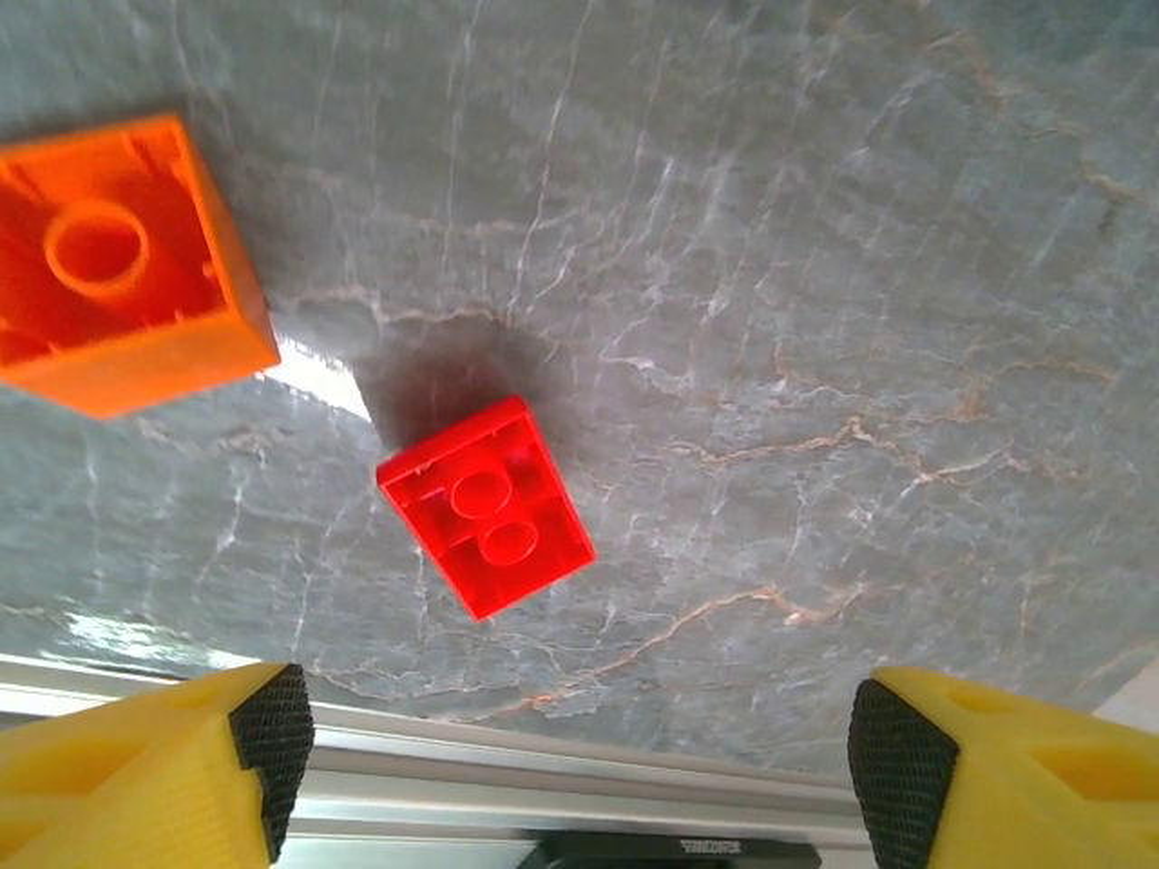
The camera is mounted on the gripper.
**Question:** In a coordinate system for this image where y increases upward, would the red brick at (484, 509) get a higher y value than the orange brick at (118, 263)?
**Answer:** No

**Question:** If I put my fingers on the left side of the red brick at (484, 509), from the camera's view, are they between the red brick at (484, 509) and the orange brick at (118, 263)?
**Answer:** Yes

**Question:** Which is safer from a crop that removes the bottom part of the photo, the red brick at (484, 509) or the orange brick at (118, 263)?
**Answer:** The orange brick

